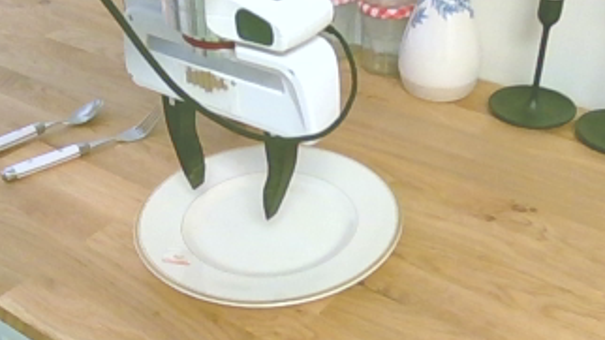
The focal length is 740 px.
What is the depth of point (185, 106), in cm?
63.0
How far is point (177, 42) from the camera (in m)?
0.59
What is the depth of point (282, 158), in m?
0.60
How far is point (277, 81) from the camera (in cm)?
55.1
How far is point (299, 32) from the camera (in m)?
0.51
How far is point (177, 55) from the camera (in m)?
0.59
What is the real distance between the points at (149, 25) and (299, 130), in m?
0.15
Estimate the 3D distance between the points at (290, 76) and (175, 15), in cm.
9.4
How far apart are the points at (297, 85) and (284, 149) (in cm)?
7.8
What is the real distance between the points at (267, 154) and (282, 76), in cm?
8.3
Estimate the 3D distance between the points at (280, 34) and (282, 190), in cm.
16.3
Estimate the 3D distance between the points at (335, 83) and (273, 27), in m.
0.07
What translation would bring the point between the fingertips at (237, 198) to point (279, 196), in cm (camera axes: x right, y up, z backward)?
4.1, -0.1, 4.0
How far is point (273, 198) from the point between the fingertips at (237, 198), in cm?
5.8
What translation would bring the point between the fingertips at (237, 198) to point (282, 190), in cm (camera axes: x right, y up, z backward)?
4.4, 0.4, 3.9
